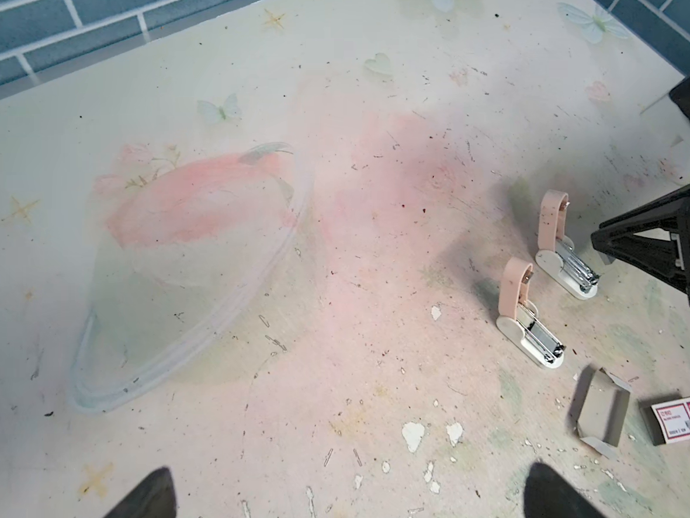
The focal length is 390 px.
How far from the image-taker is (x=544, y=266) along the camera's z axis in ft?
1.273

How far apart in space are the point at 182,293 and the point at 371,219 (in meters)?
0.182

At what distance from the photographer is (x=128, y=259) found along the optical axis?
333 mm

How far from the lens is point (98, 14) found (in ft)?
1.335

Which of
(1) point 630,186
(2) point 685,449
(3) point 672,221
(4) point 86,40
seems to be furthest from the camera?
(1) point 630,186

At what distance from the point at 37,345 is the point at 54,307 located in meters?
0.028

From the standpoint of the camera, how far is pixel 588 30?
56.3 cm

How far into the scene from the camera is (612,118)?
0.500m

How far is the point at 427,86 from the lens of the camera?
467 millimetres

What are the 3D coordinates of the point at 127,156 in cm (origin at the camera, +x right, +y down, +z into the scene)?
(-20.3, -8.9, 36.9)

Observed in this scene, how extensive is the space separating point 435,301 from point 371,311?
0.062 metres

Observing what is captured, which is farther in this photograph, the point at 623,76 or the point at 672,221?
the point at 623,76

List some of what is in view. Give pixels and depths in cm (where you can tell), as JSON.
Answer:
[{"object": "clear plastic lid", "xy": [190, 285]}, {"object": "red-and-white box", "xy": [681, 420], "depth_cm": 34.5}, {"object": "open staple box", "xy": [602, 406], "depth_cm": 35.1}]

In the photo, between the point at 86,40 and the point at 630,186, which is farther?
the point at 630,186

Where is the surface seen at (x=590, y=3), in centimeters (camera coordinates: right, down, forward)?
(37.3, -36.2, 58.8)

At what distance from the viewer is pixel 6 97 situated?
38.3cm

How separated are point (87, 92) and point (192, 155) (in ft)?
0.402

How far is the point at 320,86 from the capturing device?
44.0 centimetres
